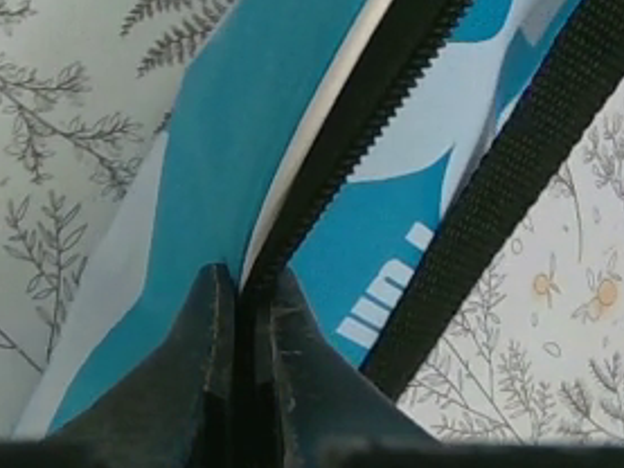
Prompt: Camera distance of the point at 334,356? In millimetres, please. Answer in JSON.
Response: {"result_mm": 104}

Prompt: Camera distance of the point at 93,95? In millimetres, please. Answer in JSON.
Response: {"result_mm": 247}

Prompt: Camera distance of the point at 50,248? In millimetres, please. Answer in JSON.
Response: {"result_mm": 247}

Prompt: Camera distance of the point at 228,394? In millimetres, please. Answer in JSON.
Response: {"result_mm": 91}

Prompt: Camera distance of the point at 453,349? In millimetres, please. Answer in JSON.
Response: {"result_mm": 343}

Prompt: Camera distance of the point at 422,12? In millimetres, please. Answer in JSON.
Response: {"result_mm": 122}

